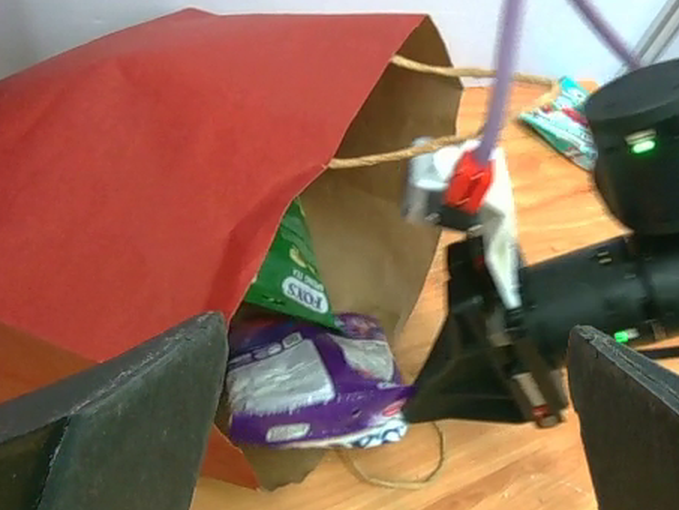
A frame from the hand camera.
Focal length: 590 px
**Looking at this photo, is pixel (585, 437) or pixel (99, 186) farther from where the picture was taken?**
pixel (99, 186)

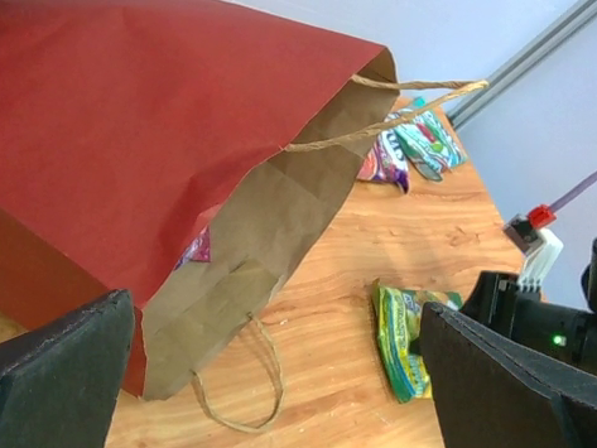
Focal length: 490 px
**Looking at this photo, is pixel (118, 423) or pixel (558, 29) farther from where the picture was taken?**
pixel (558, 29)

